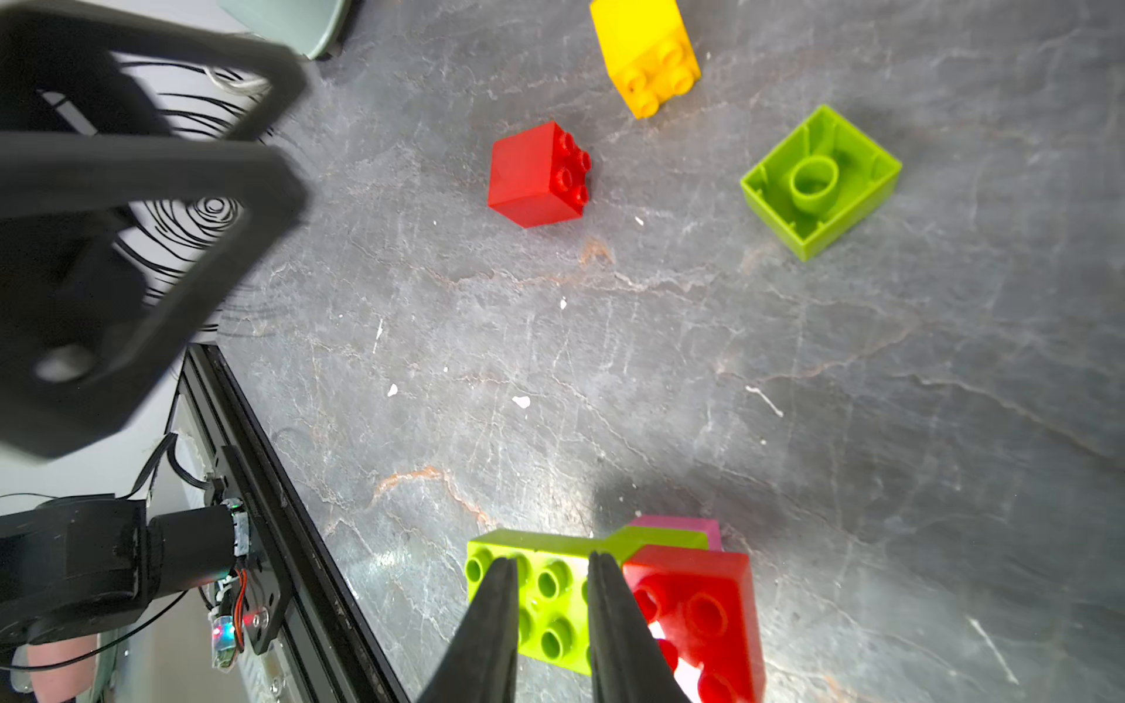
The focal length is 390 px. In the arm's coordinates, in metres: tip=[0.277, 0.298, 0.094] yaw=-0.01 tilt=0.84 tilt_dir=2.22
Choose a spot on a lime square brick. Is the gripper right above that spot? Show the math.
Lime square brick: pixel (822, 181)
Going straight down, the gripper lands at: (644, 523)
Offset right in the image ≈ 0.063 m
Offset up in the image ≈ 0.110 m
Image right, in the arm's axes = (cos(yaw), sin(yaw)) = (cos(-0.01), sin(-0.01)) = (1.000, -0.010)
Image up, in the arm's axes = (-sin(yaw), cos(yaw)) = (0.010, 1.000)
Move = offset right · image right + offset up · image up = 0.063 · (1.000, -0.010) + 0.110 · (0.010, 1.000) = (0.064, 0.109) m
Goal = tip + move = (0.277, 0.298) + (0.064, 0.109) = (0.341, 0.407) m
Distance to move = √(0.064² + 0.109²) = 0.126 m
Lined up (within 0.02 m)? 0.126 ≥ 0.02, so no
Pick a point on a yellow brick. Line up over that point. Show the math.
Yellow brick: pixel (642, 35)
Going straight down, the gripper lands at: (644, 523)
Offset right in the image ≈ 0.009 m
Offset up in the image ≈ 0.179 m
Image right, in the arm's axes = (cos(yaw), sin(yaw)) = (cos(-0.01), sin(-0.01)) = (1.000, -0.010)
Image up, in the arm's axes = (-sin(yaw), cos(yaw)) = (0.010, 1.000)
Move = offset right · image right + offset up · image up = 0.009 · (1.000, -0.010) + 0.179 · (0.010, 1.000) = (0.011, 0.179) m
Goal = tip + move = (0.277, 0.298) + (0.011, 0.179) = (0.288, 0.477) m
Distance to move = √(0.011² + 0.179²) = 0.179 m
Lined up to begin with (within 0.02 m)? 0.179 ≥ 0.02, so no
